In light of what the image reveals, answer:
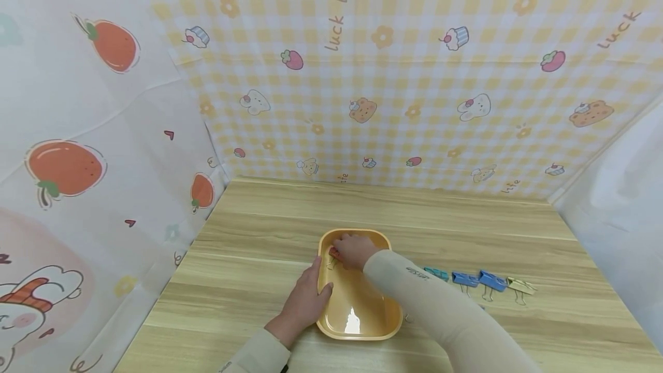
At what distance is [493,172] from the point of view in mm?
692

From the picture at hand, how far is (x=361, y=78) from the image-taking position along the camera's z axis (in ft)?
1.684

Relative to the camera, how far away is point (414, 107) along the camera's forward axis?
554mm

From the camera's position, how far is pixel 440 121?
1.905ft

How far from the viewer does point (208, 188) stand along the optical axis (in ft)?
2.222

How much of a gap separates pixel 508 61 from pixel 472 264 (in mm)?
490

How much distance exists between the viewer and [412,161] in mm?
678

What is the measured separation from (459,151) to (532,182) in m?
0.271

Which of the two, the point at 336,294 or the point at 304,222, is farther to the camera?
the point at 304,222

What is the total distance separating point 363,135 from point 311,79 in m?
0.197

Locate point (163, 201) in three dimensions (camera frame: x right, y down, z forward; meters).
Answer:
(-0.365, 0.035, 0.512)

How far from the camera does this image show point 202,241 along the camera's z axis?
1.994ft

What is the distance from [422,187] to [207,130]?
0.645 m

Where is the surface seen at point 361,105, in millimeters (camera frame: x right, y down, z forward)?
(62, -208, 564)

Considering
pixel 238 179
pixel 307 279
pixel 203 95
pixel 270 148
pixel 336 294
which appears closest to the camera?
pixel 307 279

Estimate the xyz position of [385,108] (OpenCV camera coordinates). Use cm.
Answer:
(11.7, -19.9, 56.2)

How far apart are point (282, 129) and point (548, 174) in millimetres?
752

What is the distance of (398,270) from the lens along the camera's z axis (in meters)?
0.375

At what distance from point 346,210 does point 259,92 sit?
15.83 inches

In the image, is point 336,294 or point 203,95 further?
point 203,95

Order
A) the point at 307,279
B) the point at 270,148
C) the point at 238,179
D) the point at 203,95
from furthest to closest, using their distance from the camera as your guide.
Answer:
1. the point at 238,179
2. the point at 270,148
3. the point at 203,95
4. the point at 307,279

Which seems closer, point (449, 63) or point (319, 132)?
point (449, 63)

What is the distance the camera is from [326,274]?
551mm
